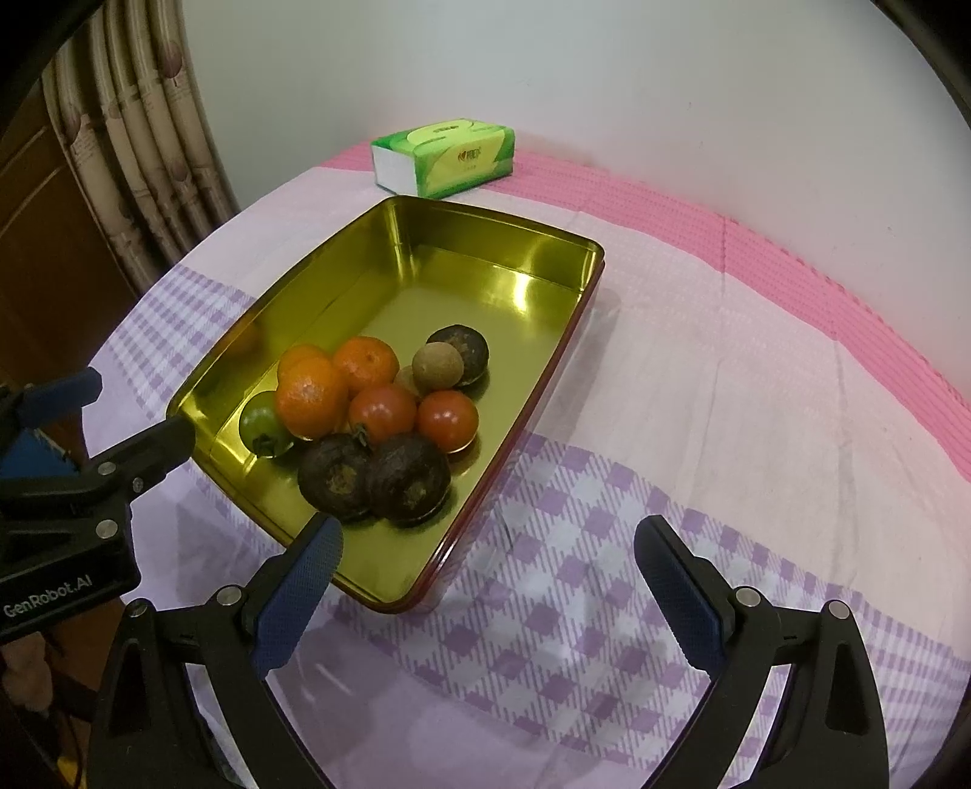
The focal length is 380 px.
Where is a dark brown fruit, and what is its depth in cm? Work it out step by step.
Position in the image: (477, 365)
Edges: (446, 327), (481, 376)
Apparent span = sqrt((481 - 446)^2 + (376 - 327)^2) = 60 px
Physical span ≈ 3.4 cm
Depth = focal length * physical span / apparent span = 380 * 3.4 / 60 = 21.5 cm
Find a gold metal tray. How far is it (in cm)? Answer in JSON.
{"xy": [416, 267], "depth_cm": 27.5}
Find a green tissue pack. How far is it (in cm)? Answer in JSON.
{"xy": [440, 160], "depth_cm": 30.6}
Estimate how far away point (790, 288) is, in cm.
28.8
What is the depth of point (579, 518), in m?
0.173
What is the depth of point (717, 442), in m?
0.195
